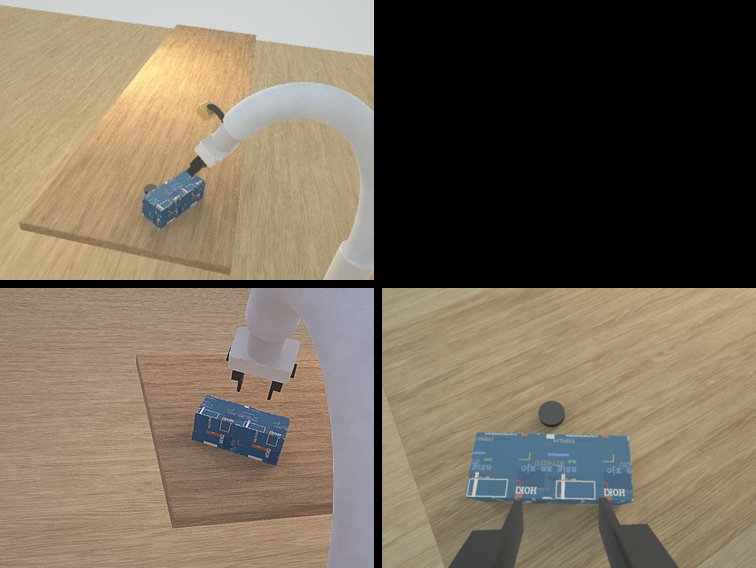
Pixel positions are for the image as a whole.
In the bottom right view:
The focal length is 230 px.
depth separation the box near (550, 469) to the cap near (552, 414) - 8.4 cm.
depth separation the surface at (706, 556) to the surface at (537, 319) - 13.5 cm.
depth separation the surface at (449, 504) to the surface at (510, 329) - 10.7 cm.
depth separation the surface at (719, 398) to the surface at (394, 544) - 73.2 cm.
